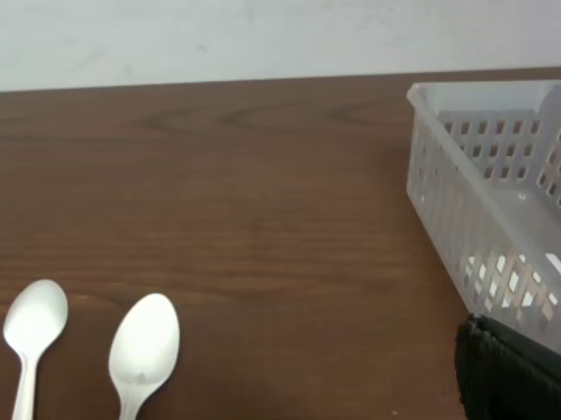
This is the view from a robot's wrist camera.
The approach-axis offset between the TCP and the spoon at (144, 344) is 13.9 centimeters.
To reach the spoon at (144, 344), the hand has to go left.
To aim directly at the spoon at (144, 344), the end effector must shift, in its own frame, down.
